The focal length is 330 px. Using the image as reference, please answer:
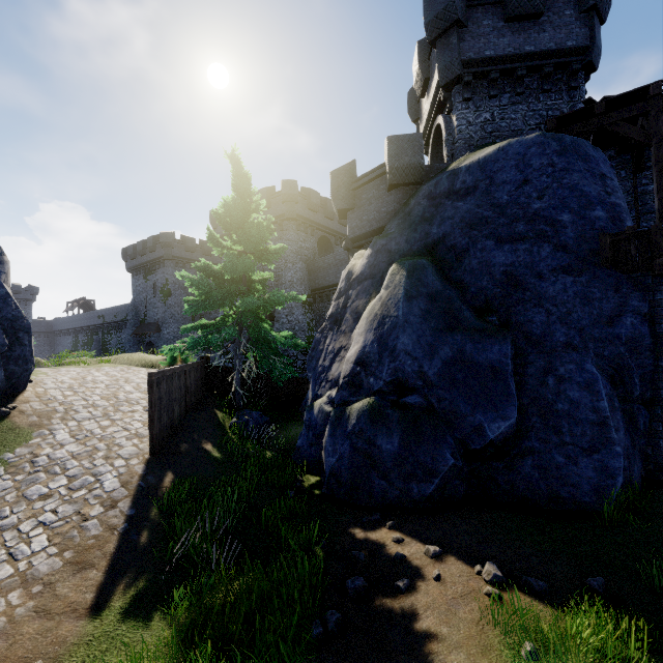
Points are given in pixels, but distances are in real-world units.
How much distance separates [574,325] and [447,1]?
13.3m

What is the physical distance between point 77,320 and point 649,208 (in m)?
80.3

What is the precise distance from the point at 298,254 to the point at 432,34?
18448mm

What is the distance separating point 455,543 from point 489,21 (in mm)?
17632

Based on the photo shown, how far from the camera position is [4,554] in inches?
198

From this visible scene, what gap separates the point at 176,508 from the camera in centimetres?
638

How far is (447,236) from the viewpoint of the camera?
10289mm

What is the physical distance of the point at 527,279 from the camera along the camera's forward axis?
8.42 metres

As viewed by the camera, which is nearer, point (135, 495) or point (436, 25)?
point (135, 495)

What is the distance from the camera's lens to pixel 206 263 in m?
13.2

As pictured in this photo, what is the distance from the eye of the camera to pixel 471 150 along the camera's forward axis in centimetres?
1252

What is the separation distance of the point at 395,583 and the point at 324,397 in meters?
5.83

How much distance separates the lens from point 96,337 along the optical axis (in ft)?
195

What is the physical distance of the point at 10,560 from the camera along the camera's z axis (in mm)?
4914

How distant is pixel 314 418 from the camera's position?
10.1 metres

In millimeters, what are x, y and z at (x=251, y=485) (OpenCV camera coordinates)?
(-1911, 3662, 7891)

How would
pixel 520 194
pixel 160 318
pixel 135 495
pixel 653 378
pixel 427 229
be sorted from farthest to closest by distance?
pixel 160 318 > pixel 427 229 > pixel 520 194 > pixel 653 378 > pixel 135 495

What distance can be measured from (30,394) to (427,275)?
40.0ft

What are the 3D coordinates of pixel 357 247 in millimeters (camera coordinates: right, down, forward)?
(1227, -3922, 15398)

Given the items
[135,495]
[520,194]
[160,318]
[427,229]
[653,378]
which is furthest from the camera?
[160,318]

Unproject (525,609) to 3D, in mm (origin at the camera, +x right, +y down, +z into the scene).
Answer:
(2451, 3510, 4184)

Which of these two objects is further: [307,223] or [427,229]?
[307,223]

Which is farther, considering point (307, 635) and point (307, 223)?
point (307, 223)
